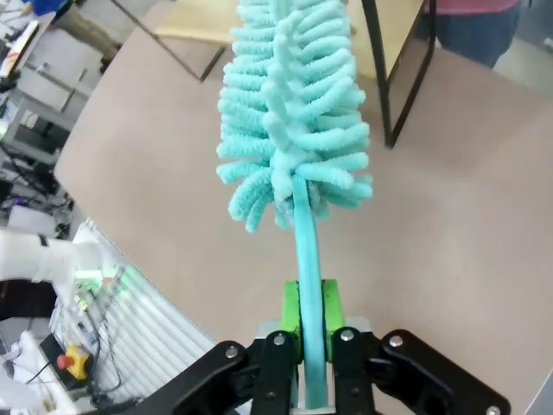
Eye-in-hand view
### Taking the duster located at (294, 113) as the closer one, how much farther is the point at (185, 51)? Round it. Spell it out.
forty-seven centimetres

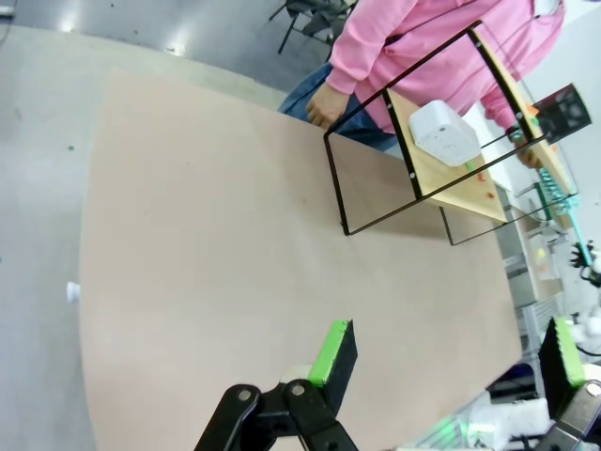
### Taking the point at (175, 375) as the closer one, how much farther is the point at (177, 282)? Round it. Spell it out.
six centimetres

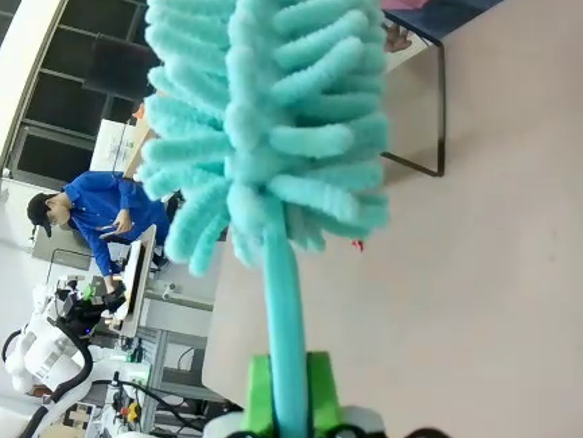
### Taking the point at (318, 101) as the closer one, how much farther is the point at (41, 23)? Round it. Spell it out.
five hundred eighty-seven centimetres

